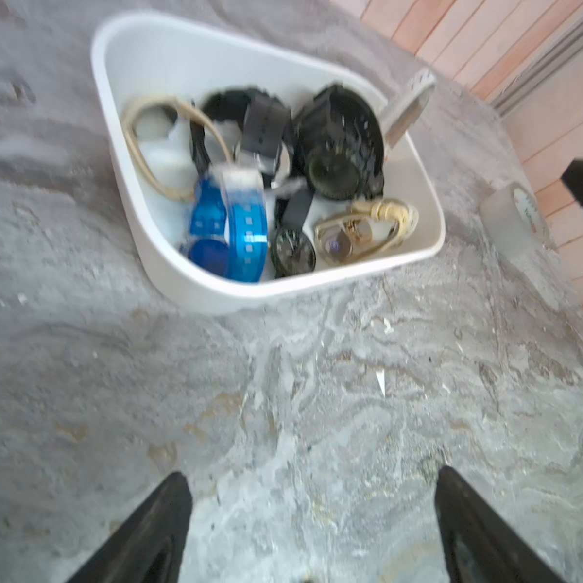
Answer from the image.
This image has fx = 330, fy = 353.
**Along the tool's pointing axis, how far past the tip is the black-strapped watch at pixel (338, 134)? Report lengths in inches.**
Still 8 in.

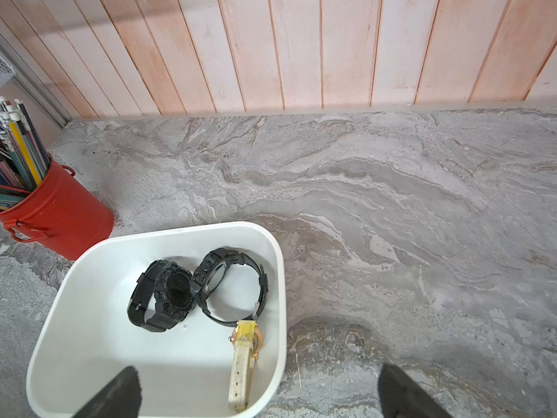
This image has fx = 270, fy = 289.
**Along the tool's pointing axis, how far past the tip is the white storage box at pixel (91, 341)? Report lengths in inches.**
Still 6 in.

